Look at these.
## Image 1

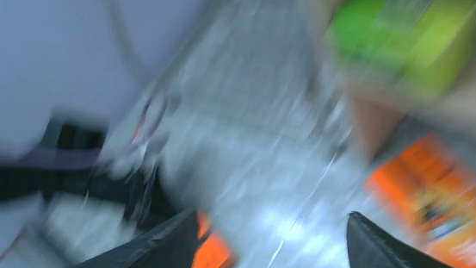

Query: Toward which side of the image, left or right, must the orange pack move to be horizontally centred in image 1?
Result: left
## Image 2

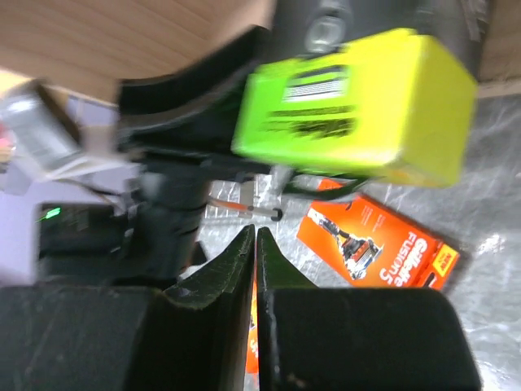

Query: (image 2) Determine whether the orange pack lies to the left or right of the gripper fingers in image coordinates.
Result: right
